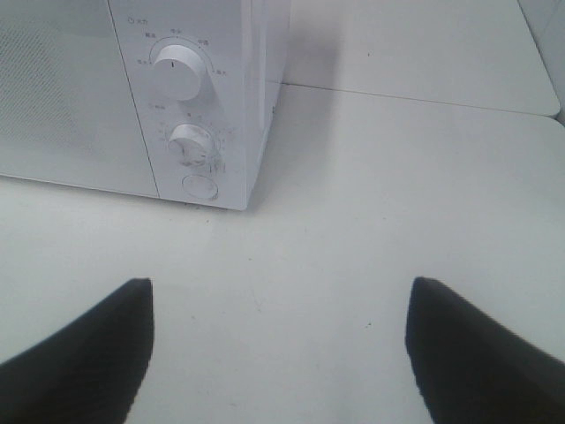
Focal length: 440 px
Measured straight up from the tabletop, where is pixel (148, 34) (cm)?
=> 20.6cm
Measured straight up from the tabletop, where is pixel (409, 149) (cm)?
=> 0.0cm
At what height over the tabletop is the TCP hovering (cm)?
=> 26.5cm
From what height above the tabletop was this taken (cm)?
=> 37.8cm
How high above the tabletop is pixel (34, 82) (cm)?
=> 14.7cm
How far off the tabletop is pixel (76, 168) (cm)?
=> 4.4cm
